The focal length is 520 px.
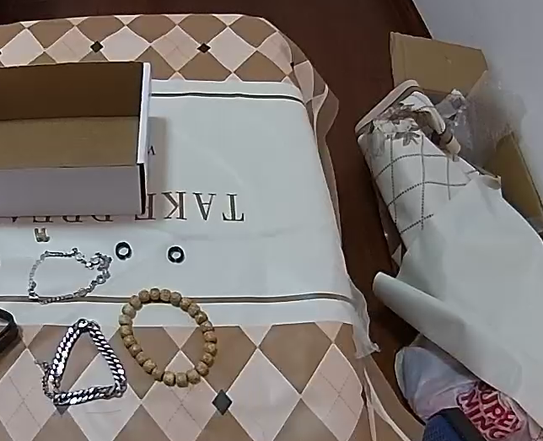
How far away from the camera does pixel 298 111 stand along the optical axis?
54.3 cm

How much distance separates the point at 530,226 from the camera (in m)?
0.882

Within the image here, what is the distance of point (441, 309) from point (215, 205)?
0.457m

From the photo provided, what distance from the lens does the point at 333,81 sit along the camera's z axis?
126.5 cm

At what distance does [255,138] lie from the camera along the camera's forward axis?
0.513 metres

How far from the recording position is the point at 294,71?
0.614m

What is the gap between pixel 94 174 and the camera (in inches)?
15.22

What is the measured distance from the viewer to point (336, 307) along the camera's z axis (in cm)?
43.0

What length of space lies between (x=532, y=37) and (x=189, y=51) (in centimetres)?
72.5

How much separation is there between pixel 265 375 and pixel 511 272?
1.854 ft

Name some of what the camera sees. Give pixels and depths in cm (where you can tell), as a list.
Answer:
- open empty cardboard box (48, 149): 46.1 cm
- heavy silver chain bracelet (84, 364)
- wooden bead bracelet (169, 336)
- white bag (470, 264): 79.1 cm

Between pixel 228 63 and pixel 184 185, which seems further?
pixel 228 63

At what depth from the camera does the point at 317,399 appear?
1.260 feet

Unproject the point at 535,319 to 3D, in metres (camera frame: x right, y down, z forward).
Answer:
(0.424, 0.147, 0.741)

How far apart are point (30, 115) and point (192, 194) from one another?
0.611 feet

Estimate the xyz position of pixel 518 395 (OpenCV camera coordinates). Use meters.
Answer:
(0.366, 0.243, 0.664)

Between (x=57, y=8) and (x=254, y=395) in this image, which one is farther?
(x=57, y=8)

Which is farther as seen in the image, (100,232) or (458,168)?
(458,168)
